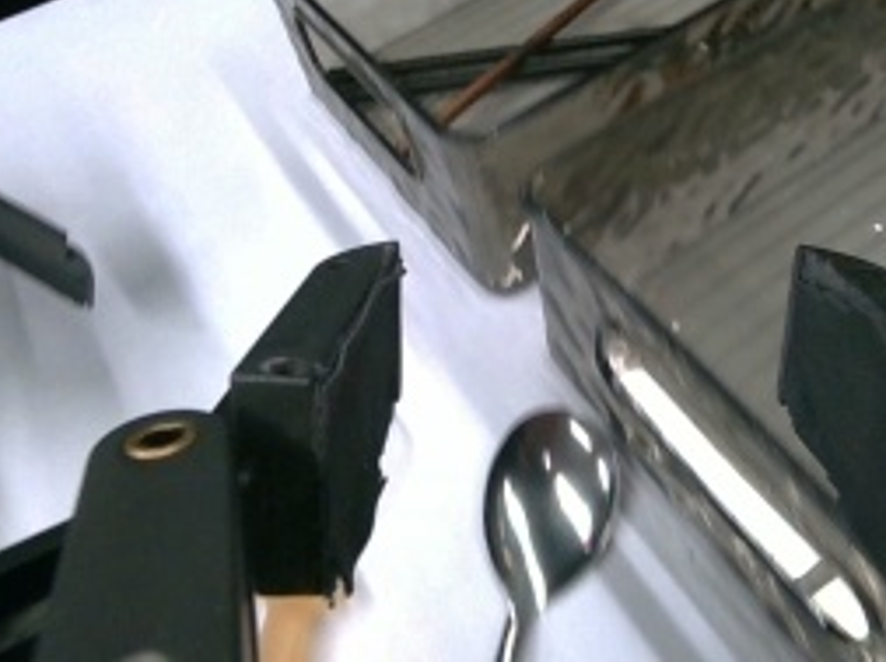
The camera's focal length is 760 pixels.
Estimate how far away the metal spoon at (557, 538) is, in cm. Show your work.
True size ≈ 3.2 cm
Edges: (484, 529), (602, 545)
Size in the image = √((602 - 484)² + (545 - 529)²) = 119 px
Distance = focal length × true size / size in the image = 760 × 3.2 / 119 = 20.4 cm
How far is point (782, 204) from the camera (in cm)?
27.1
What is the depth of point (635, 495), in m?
0.213
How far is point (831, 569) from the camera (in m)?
0.144
